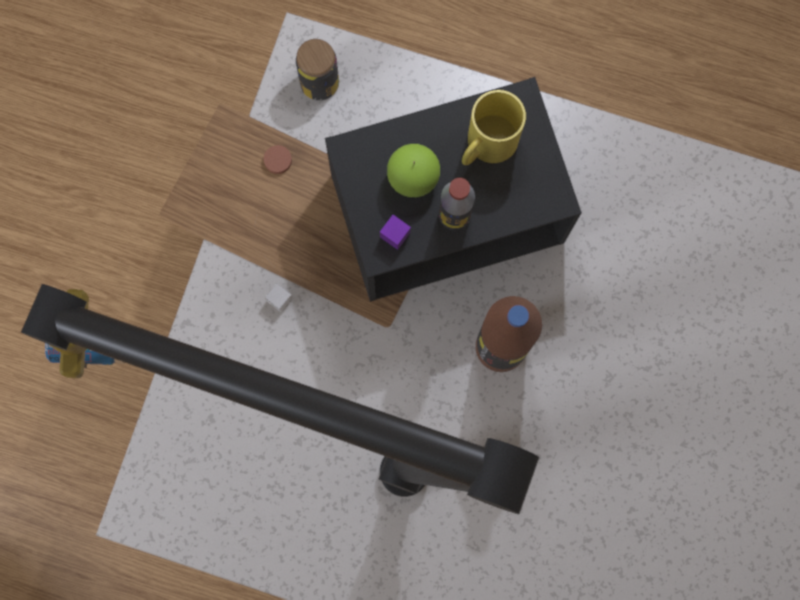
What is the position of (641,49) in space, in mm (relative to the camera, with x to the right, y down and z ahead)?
(597, -619, 3146)

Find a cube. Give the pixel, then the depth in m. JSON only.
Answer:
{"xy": [278, 297], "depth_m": 2.157}

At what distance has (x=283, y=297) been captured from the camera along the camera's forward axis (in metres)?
2.158

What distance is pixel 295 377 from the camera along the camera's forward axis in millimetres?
2165

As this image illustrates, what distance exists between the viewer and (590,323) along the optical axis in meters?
2.184

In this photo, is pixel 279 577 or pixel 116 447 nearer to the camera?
pixel 279 577

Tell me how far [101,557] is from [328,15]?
141.2 cm

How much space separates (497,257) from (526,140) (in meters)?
0.250

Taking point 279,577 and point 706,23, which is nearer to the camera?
point 279,577

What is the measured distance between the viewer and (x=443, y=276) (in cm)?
218.6

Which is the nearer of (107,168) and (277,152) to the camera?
(277,152)

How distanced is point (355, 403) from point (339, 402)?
0.063ft

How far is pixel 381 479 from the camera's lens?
6.313ft

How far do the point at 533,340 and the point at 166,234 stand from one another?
1372 millimetres

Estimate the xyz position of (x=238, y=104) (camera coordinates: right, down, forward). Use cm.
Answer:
(-39.5, -47.8, 311.5)

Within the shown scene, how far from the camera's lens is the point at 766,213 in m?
2.222

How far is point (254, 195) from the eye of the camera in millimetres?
2222

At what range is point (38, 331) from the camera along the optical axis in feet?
5.378
